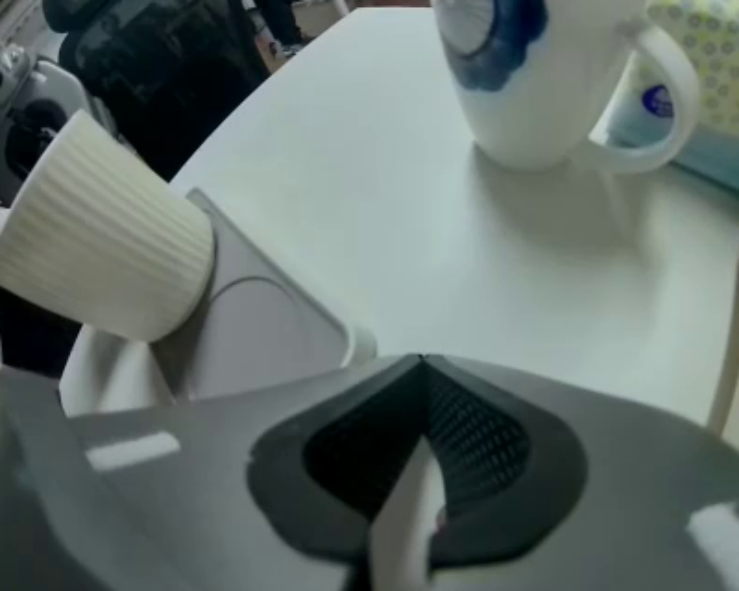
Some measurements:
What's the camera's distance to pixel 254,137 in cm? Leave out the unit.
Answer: 21.2
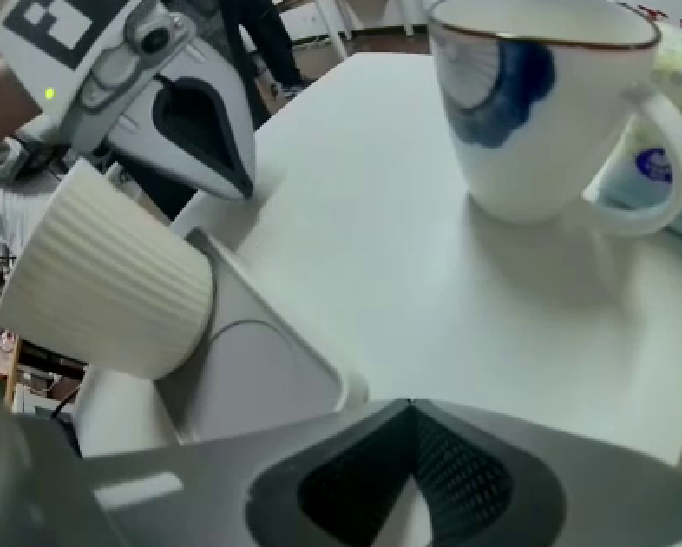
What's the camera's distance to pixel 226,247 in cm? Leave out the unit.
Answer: 20.6
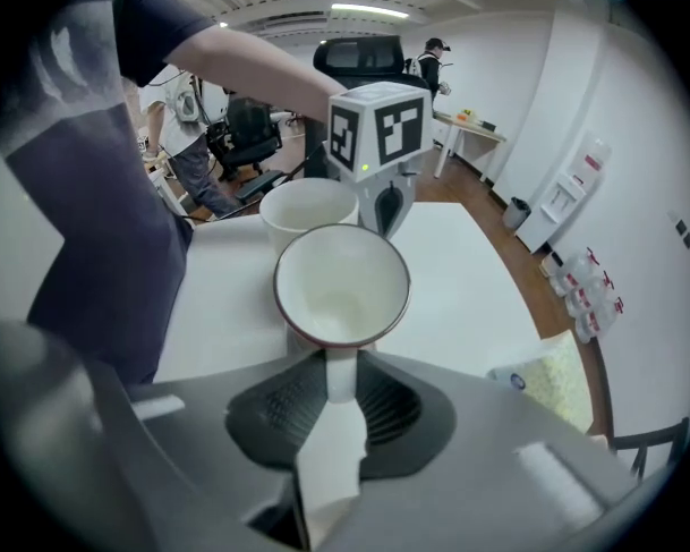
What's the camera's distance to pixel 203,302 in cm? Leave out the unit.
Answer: 20.6
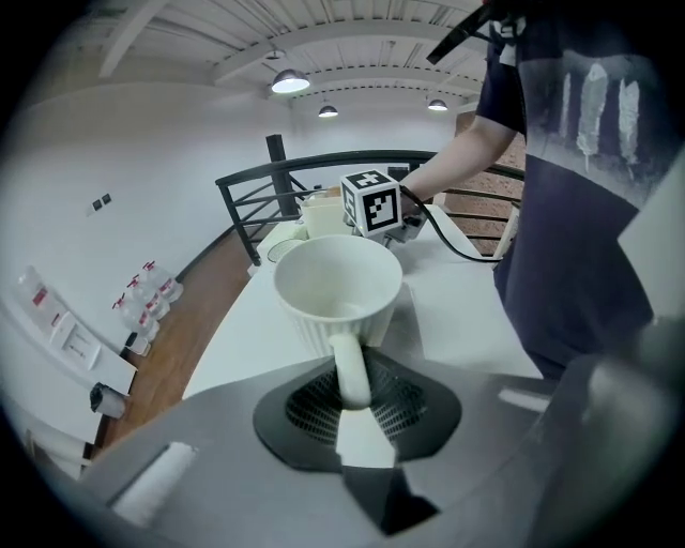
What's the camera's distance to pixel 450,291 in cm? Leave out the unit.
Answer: 28.5
